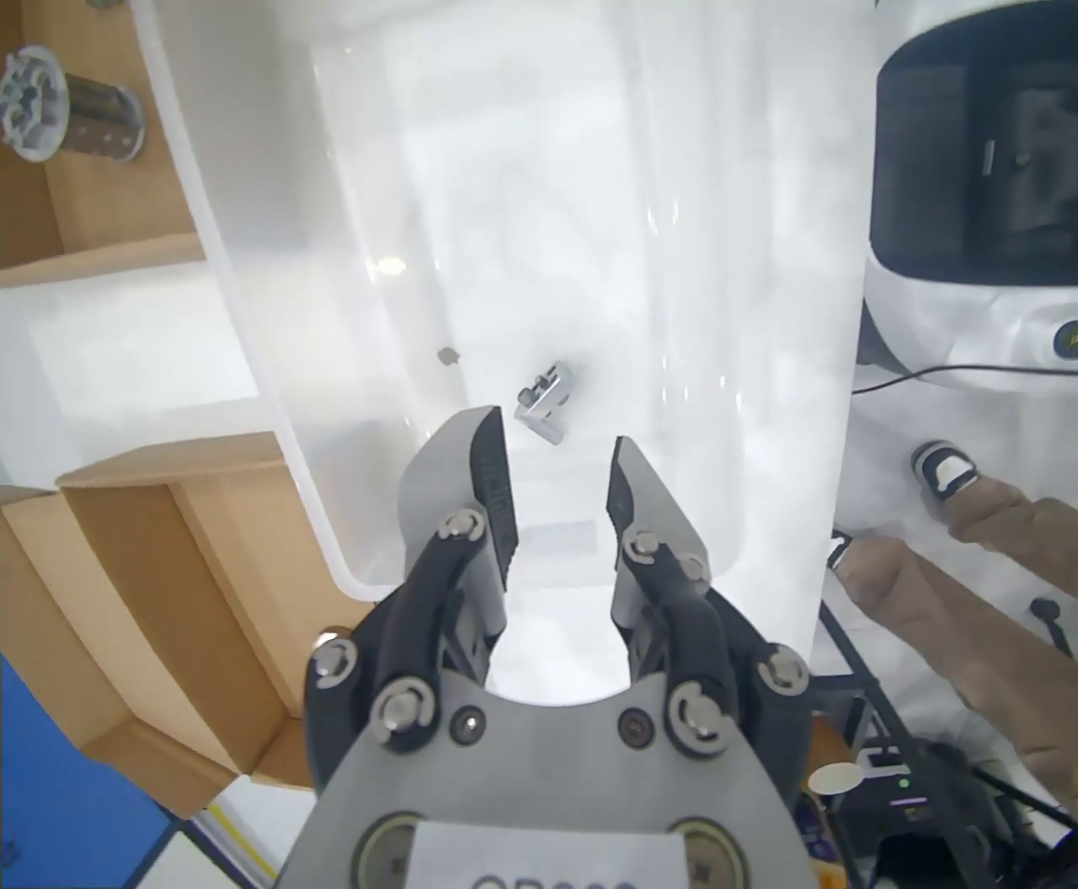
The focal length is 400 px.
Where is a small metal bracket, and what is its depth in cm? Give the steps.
Location: (546, 403)
Endpoints: (518, 397), (563, 404)
Size in pixels = √((563 - 518)² + (404 - 397)²) = 46 px
Real size ≈ 2.8 cm
Distance from the camera = focal length · real size / size in pixels = 400 · 2.8 / 46 = 24.3 cm
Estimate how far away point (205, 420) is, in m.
0.292
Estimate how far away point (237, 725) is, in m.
0.358
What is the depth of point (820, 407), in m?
0.239
